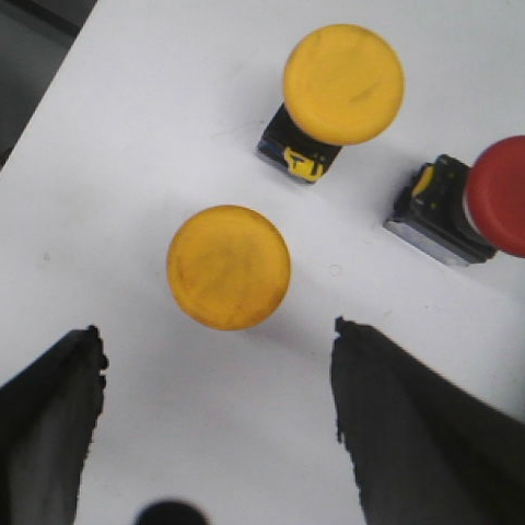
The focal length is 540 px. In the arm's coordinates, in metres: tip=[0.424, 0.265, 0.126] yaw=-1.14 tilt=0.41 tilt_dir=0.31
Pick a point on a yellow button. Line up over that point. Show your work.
Yellow button: at (228, 254)
Spot straight below the gripper: (194, 328)
Error right in the picture ≈ 0.005 m
Error up in the picture ≈ 0.031 m
Picture right, in the arm's axes = (cos(yaw), sin(yaw)) = (cos(-1.14), sin(-1.14)) = (0.418, -0.909)
Picture up, in the arm's axes = (-sin(yaw), cos(yaw)) = (0.909, 0.418)
Move = error right · picture right + error up · picture up = 0.005 · (0.418, -0.909) + 0.031 · (0.909, 0.418) = (0.030, 0.008) m
Target = tip + move = (0.424, 0.265) + (0.030, 0.008) = (0.454, 0.273) m
Length of the move = √(0.030² + 0.008²) = 0.031 m
Already lined up (within 0.02 m)? 0.031 ≥ 0.02, so no
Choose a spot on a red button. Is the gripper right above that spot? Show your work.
Red button: at (516, 181)
Spot straight below the gripper: (194, 328)
Error right in the picture ≈ 0.094 m
Error up in the picture ≈ 0.057 m
Picture right, in the arm's axes = (cos(yaw), sin(yaw)) = (cos(-1.14), sin(-1.14)) = (0.418, -0.909)
Picture up, in the arm's axes = (-sin(yaw), cos(yaw)) = (0.909, 0.418)
Move = error right · picture right + error up · picture up = 0.094 · (0.418, -0.909) + 0.057 · (0.909, 0.418) = (0.091, -0.062) m
Target = tip + move = (0.424, 0.265) + (0.091, -0.062) = (0.515, 0.203) m
Length of the move = √(0.091² + (-0.062)²) = 0.110 m
Lined up (within 0.02 m)? 0.110 ≥ 0.02, so no
